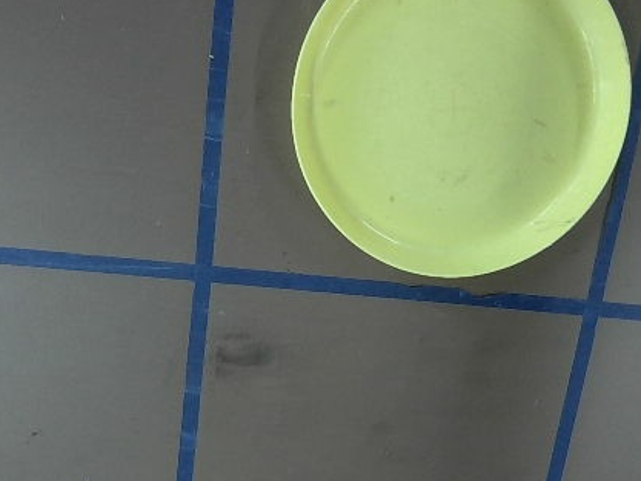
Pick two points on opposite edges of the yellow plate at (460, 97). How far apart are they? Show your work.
True span ≈ 18.5 cm
Edges: (292, 98), (629, 98)
Span in pixels = 629 - 292 = 337 px
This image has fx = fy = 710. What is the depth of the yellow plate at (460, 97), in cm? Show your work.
Distance from the camera = focal length * true span / span in pixels = 710 * 18.5 / 337 = 39.0 cm
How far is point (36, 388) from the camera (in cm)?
42.3
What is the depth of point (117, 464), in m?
0.440
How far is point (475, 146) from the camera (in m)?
0.401
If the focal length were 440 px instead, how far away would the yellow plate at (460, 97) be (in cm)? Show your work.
Distance from the camera = focal length * true span / span in pixels = 440 * 18.5 / 337 = 24.2 cm
